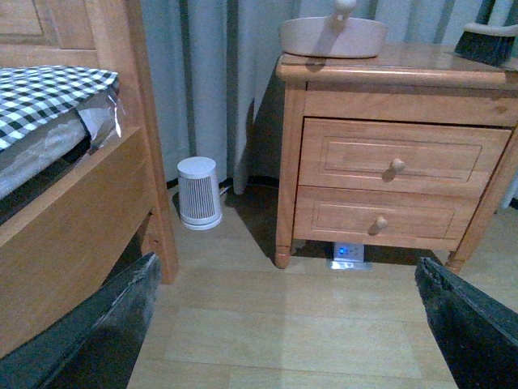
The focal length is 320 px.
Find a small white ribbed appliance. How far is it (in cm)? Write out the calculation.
Position in the image: (198, 193)
Edges: (193, 156), (203, 229)
Apparent size = sqrt((203 - 193)^2 + (229 - 156)^2) = 74 px
Real size ≈ 22.1 cm
Distance = focal length * real size / apparent size = 320 * 22.1 / 74 = 95.6 cm
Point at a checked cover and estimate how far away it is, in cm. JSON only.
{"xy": [44, 89], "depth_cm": 40.7}
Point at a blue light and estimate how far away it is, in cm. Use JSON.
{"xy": [341, 250], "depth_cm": 87.8}
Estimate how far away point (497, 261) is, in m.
0.865
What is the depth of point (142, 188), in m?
0.578
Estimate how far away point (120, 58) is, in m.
0.503
